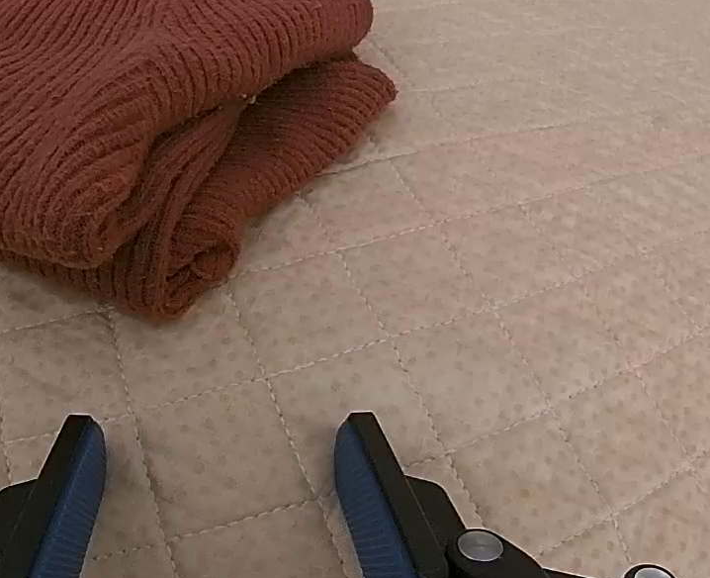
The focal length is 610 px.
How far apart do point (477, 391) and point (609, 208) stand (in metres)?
0.09

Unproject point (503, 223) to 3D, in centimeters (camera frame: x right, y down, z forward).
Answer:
(4.3, -1.8, 17.1)

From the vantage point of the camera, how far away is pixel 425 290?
0.499 ft

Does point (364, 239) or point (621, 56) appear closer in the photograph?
point (364, 239)

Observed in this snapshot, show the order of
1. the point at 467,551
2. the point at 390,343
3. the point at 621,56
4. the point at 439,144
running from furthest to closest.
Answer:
the point at 621,56, the point at 439,144, the point at 390,343, the point at 467,551

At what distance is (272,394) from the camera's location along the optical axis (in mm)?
129

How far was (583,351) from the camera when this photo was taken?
5.79 inches

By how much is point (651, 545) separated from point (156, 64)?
15.6cm

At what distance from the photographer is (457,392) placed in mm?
135

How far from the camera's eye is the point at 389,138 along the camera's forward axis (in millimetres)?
189

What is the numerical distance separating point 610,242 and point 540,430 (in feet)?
0.23

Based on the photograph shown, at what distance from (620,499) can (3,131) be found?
0.16 metres

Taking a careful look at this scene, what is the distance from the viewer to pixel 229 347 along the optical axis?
13.4cm

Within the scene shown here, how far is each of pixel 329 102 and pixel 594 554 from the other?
0.14 m

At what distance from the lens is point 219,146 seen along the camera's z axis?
14.3 centimetres

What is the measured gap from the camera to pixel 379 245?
0.16 metres

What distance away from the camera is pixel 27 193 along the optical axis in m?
0.11

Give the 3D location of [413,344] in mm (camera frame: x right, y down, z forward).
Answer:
(14, 13, 142)

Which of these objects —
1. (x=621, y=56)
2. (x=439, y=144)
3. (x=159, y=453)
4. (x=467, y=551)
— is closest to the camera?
(x=467, y=551)

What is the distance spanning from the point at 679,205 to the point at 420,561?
0.17 meters

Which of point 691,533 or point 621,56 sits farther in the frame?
point 621,56

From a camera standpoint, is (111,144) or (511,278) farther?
(511,278)

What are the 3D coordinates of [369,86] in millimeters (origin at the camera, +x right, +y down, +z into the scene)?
(6, -64, 187)
